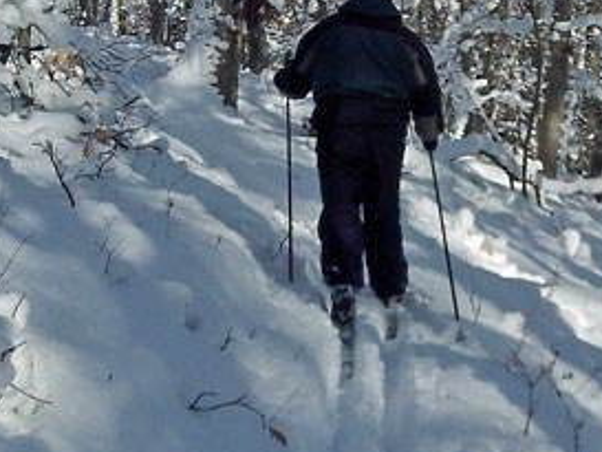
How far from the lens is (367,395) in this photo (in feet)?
18.8

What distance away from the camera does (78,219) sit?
6195mm

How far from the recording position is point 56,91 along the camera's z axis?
8506mm

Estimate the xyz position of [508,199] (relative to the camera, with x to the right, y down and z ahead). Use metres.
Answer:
(2.84, -0.36, 14.20)

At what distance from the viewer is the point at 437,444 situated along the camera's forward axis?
16.4 ft

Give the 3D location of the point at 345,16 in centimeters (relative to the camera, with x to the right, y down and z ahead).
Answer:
(30, -142, 701)

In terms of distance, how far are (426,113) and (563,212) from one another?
28.2 feet

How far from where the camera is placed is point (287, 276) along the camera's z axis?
23.7 ft

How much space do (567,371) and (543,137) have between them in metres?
10.6

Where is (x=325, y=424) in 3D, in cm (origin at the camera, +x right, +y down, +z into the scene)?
(13, 97, 528)

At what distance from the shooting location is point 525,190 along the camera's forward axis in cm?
1518

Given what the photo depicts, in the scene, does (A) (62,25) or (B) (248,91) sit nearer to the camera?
(A) (62,25)

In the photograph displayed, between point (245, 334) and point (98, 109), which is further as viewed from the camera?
point (98, 109)

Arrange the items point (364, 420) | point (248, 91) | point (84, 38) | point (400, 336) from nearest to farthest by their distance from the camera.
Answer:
point (364, 420) → point (400, 336) → point (84, 38) → point (248, 91)

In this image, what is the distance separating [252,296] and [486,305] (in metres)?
2.09

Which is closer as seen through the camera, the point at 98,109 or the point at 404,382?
the point at 404,382

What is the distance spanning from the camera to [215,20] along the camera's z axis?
42.9 feet

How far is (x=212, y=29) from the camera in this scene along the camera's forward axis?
43.8 ft

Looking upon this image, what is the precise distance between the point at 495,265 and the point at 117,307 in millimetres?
5773

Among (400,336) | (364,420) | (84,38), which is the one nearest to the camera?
(364,420)

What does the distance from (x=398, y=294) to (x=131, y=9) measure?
4246cm

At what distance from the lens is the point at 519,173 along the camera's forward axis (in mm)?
15561

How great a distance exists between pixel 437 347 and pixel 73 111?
375cm
